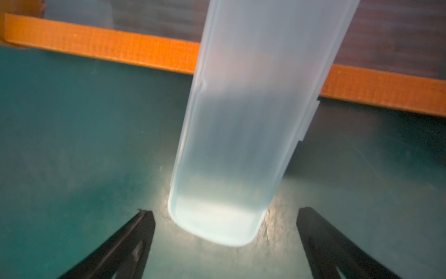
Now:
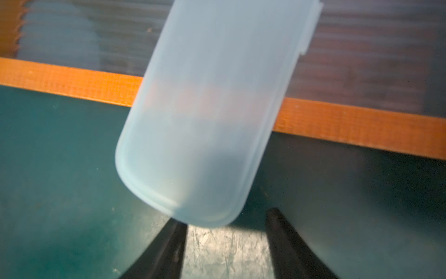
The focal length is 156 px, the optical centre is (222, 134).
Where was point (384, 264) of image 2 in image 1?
[388, 201]
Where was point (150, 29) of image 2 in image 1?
out of view
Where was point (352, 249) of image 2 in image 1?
[366, 191]
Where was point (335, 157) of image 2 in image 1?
[360, 118]
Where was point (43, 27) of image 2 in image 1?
out of view
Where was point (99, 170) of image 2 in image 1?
[146, 131]
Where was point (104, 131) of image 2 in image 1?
[148, 95]
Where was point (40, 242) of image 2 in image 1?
[96, 195]
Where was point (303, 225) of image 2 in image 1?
[328, 174]
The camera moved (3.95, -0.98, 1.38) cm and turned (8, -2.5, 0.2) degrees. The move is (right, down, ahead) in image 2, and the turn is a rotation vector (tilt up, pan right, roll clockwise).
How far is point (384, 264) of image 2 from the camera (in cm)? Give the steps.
Same point in image 1: (388, 201)
Lens distortion: small, but non-square pixels can throw off triangulation
Estimated depth ≈ 10.2 cm
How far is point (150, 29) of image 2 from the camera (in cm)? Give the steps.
Same point in image 1: out of view, so can't triangulate
Estimated depth ≈ 12.3 cm
